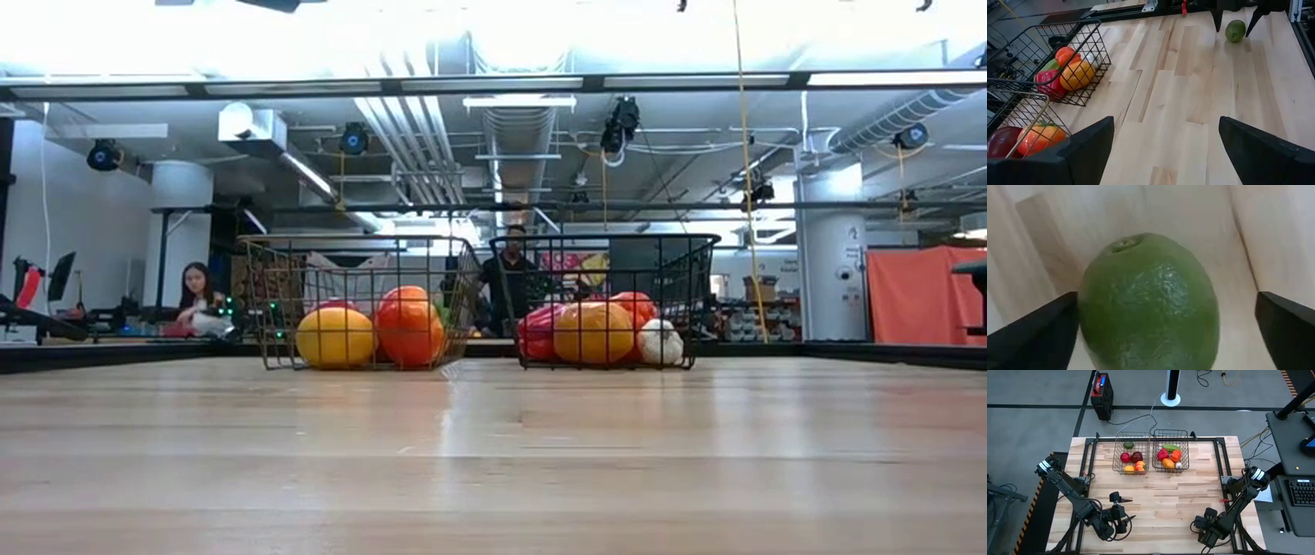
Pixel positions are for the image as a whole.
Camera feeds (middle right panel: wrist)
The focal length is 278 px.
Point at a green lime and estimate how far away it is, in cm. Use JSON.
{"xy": [1149, 316], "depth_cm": 8.1}
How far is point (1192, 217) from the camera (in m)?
0.116
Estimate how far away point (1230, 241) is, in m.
0.118
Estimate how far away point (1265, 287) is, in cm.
12.2
